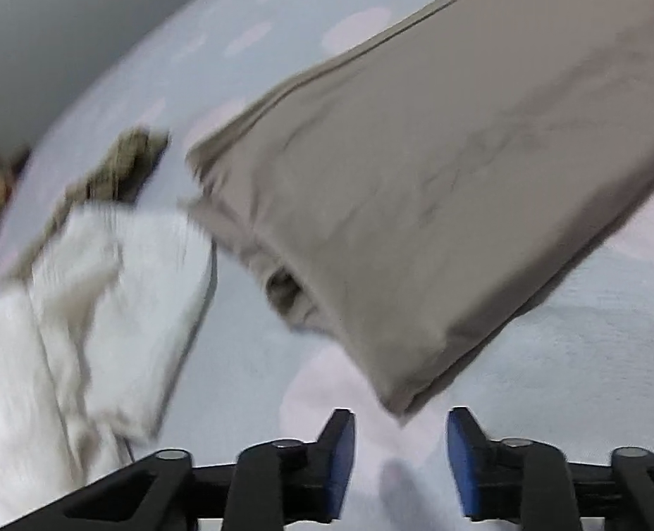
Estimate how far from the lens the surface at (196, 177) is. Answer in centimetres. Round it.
Approximately 36 cm
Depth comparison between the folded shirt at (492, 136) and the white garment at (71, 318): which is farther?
The white garment
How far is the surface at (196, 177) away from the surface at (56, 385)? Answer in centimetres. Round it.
Approximately 17 cm
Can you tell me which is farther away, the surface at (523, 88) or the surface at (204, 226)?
The surface at (204, 226)
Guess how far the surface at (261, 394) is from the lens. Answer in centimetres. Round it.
Approximately 22 cm
